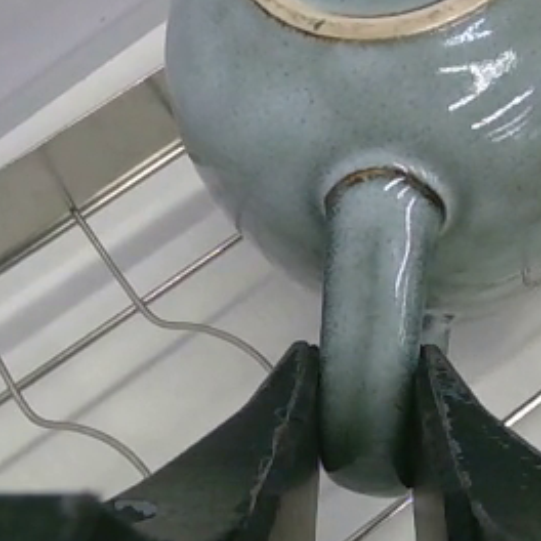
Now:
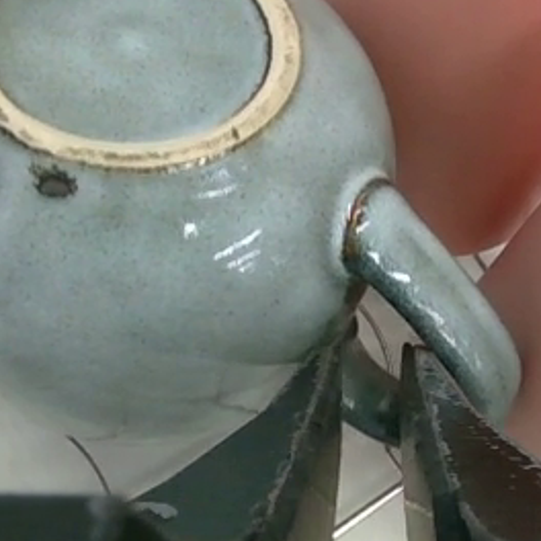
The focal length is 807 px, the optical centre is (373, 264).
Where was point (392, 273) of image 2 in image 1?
moved
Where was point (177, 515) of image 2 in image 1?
on the gripper
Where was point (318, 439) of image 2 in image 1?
on the gripper
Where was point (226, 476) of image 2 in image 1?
on the gripper
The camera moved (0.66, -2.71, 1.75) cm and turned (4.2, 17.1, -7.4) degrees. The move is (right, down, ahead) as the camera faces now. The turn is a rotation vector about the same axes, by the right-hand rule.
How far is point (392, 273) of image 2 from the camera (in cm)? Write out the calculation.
Match in image 1: it moved, so can't triangulate
Estimated depth ≈ 13.0 cm
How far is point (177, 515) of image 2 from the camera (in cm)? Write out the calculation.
Match in image 1: it moves with the camera, so can't triangulate
Estimated depth ≈ 7.3 cm
